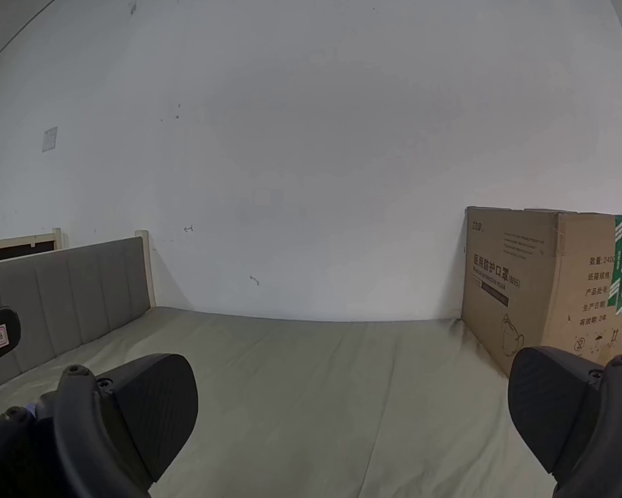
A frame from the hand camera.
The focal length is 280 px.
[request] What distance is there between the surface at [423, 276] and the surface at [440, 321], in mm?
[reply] Around 216 mm, point to point.
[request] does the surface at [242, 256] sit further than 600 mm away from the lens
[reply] Yes.
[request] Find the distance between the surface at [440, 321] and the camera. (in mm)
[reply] Somewhere near 1106 mm.
